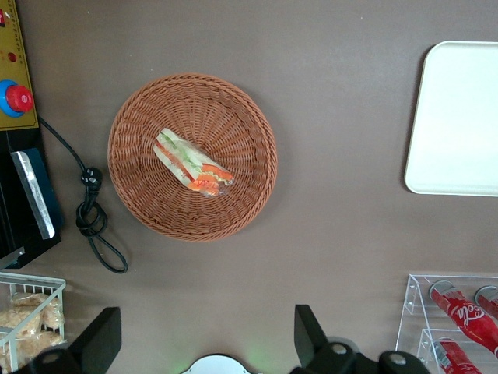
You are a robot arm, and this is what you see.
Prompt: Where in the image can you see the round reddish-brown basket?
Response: (x=233, y=117)

